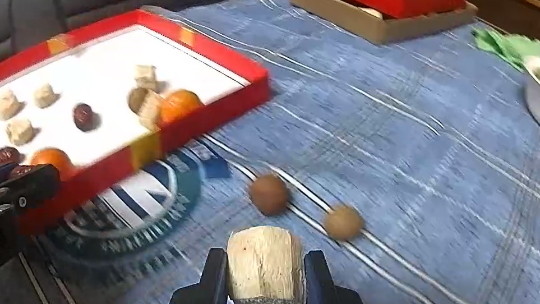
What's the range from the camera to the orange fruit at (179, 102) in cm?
25.0cm from the camera.

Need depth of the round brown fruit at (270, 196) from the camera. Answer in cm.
Approximately 20.2cm.

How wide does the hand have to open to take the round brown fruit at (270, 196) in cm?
Around 2.2cm, I'd say.

